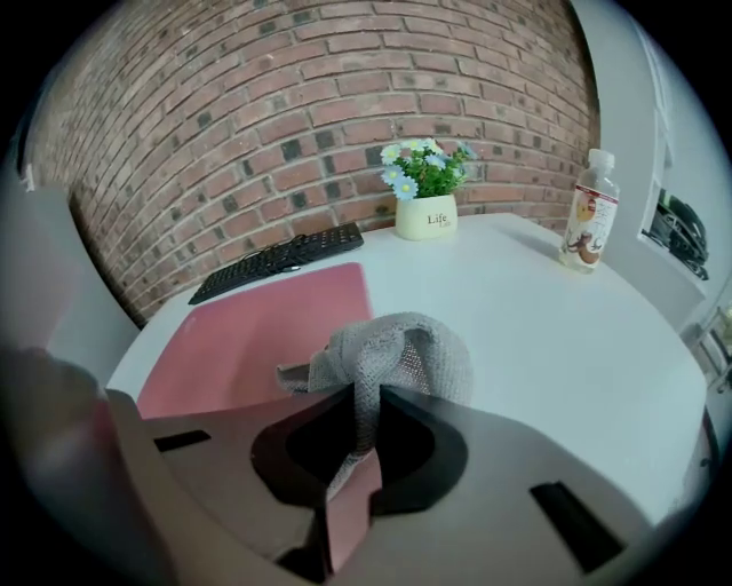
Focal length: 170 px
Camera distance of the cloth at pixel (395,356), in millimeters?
Approx. 98mm

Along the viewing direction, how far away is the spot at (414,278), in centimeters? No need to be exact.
Approx. 22cm

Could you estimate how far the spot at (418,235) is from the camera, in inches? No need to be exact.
Approx. 12in

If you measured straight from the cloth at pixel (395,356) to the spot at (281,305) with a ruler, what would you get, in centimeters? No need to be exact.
Approx. 19cm

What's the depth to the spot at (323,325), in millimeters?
Approx. 184mm

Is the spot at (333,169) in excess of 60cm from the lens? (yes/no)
No

